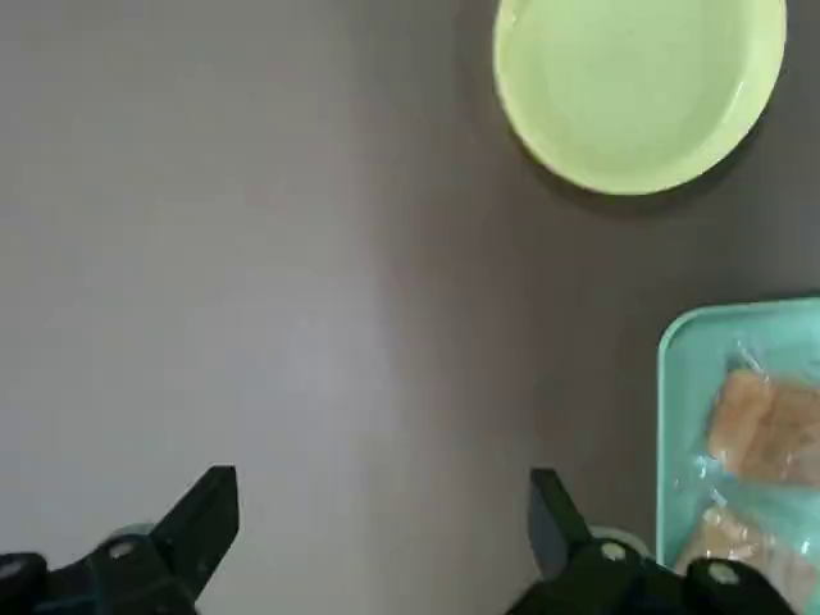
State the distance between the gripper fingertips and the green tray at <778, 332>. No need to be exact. I estimate 357 mm.
